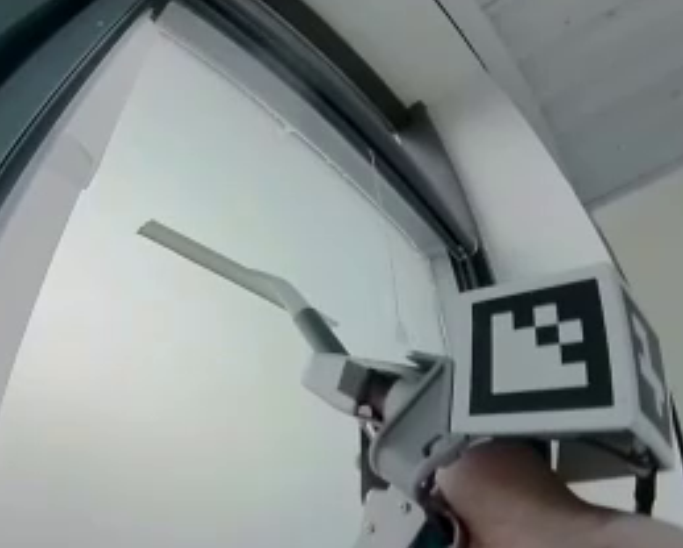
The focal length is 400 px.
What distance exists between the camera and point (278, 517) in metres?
0.297

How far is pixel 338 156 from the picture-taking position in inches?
29.61

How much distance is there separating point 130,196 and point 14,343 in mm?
186

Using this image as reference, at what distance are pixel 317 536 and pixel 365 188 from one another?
63.4 centimetres

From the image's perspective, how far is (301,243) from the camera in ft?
1.788

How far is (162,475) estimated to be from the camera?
231 mm

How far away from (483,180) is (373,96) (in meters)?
0.506

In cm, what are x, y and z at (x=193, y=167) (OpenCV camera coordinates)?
(-15.9, -12.7, 43.7)

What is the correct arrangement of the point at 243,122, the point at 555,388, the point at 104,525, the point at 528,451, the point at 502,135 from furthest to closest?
1. the point at 502,135
2. the point at 243,122
3. the point at 104,525
4. the point at 528,451
5. the point at 555,388

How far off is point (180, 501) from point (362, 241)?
55.3cm

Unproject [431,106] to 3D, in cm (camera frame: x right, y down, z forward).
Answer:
(32.6, -58.6, 146.4)

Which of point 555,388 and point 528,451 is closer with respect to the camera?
point 555,388

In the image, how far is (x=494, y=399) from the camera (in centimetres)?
14.5

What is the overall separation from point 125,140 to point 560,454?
43.0cm

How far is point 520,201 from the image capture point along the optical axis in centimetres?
101.9

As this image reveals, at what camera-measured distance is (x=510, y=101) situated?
1.212 m

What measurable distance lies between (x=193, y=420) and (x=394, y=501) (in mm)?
177

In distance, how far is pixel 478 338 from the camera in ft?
0.534

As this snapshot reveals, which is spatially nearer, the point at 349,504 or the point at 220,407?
the point at 220,407

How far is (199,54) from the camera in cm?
58.5

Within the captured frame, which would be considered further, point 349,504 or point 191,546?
point 349,504

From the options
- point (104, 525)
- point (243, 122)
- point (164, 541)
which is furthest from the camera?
point (243, 122)

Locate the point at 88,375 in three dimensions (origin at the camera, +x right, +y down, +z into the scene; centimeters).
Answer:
(-16.7, 6.3, 22.3)
